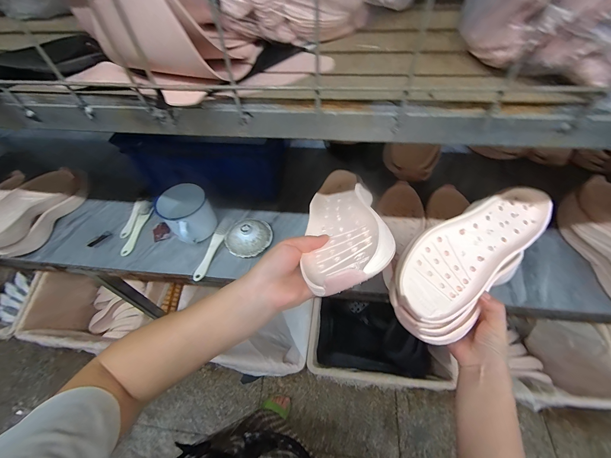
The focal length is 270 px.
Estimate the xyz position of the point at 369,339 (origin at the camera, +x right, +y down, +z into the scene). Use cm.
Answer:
(22.3, 38.6, 93.4)

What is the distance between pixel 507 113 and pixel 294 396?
1375 millimetres

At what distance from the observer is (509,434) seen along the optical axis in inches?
11.83

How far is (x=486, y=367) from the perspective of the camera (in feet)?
1.127

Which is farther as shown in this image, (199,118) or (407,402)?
(407,402)

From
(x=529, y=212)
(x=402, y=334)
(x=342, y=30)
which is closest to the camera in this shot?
(x=342, y=30)

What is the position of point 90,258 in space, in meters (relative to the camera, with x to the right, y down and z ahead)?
(-0.488, 0.066, 0.605)

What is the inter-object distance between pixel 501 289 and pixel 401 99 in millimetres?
474

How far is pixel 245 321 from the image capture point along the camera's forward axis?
281 millimetres

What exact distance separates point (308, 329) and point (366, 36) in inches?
31.93

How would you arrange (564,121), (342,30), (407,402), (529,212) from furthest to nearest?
1. (407,402)
2. (529,212)
3. (342,30)
4. (564,121)

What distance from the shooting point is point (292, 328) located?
0.918 m

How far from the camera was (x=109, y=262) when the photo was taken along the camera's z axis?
59.4 cm

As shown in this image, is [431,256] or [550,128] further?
[431,256]

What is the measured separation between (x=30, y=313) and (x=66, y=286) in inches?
5.33

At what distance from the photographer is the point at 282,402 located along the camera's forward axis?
1202mm

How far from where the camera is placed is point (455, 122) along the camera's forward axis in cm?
22.1

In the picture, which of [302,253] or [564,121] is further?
[302,253]

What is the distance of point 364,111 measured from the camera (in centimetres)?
22.4

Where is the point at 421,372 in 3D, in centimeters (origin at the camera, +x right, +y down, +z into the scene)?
(39.4, 48.5, 90.4)

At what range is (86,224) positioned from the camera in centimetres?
67.1

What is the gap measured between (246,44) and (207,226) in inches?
17.85

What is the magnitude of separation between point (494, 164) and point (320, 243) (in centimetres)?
66.1
